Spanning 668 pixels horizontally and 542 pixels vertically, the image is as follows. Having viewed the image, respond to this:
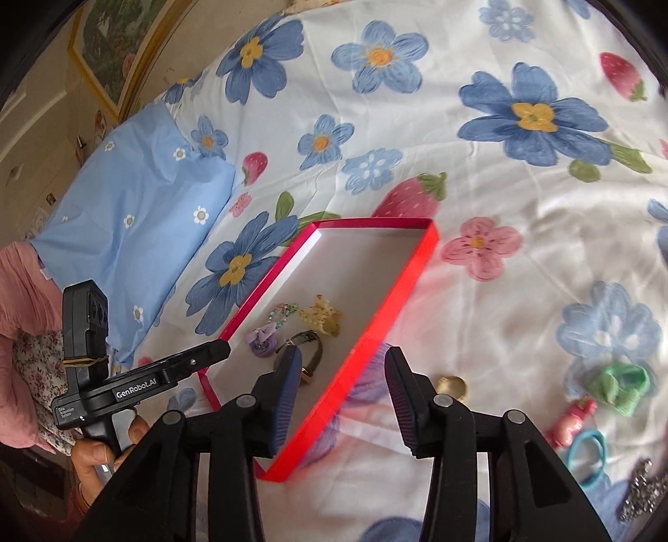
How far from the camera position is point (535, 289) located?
0.167m

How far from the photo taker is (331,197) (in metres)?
0.441

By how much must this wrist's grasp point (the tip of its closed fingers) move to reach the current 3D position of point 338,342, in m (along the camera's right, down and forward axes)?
(-0.002, 0.019, 0.117)

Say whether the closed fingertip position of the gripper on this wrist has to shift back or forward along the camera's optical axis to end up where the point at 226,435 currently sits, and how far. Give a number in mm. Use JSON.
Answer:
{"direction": "back", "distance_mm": 70}

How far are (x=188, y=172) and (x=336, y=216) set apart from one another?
578 millimetres

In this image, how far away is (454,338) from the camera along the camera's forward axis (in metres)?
0.187

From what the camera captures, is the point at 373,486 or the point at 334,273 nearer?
the point at 373,486

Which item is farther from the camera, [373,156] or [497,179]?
[373,156]

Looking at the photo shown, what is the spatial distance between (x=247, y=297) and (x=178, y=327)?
0.209 metres

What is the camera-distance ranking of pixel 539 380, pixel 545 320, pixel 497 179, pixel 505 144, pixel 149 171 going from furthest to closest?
pixel 149 171
pixel 505 144
pixel 497 179
pixel 545 320
pixel 539 380

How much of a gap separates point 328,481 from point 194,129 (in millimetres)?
910

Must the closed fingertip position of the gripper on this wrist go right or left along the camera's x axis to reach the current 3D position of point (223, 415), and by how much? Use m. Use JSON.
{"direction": "left", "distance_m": 0.037}

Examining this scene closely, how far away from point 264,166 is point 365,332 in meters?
0.589

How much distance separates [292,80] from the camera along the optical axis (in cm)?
41.2

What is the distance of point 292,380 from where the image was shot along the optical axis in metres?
0.098

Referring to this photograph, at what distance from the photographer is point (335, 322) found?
25.7cm

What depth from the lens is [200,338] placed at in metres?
0.378

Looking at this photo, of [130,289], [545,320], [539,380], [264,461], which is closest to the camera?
[539,380]

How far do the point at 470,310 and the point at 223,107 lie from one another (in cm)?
72.7

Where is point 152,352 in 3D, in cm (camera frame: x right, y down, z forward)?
(-41.7, 15.1, 44.9)

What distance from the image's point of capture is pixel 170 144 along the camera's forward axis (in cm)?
64.1

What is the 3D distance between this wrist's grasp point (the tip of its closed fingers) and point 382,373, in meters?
0.084

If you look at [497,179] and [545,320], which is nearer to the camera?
[545,320]

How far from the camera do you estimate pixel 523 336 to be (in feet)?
0.506

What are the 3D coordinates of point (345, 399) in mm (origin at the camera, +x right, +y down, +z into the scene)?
(5, 93, 197)

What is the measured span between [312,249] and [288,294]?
0.264 ft

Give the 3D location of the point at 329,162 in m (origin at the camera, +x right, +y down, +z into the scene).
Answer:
(-0.019, -0.241, 0.463)
